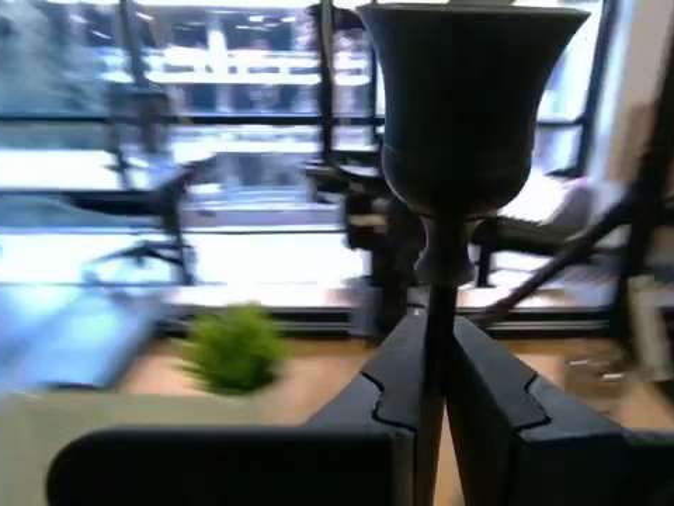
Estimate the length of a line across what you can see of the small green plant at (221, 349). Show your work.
Real size ≈ 9.9 cm
Edges: (186, 349), (282, 349)
Apparent size = 282 − 186 = 96 px
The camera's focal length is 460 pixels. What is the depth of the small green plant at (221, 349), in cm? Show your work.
Distance from the camera = focal length × real size / apparent size = 460 × 9.9 / 96 = 47.4 cm
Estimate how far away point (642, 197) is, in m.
0.642
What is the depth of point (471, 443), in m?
0.077
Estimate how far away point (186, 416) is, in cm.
35.9
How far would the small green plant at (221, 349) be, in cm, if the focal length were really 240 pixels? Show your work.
Distance from the camera = focal length × real size / apparent size = 240 × 9.9 / 96 = 24.8 cm
